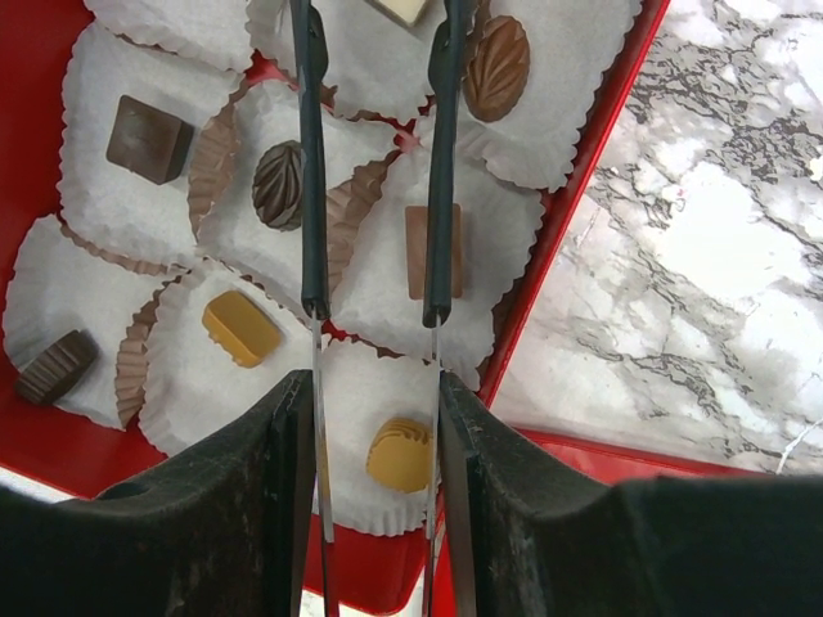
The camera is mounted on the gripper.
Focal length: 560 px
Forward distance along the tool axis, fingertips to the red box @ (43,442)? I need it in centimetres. Around 2.3 centimetres
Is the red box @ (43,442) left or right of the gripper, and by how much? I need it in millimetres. 139 millimetres left
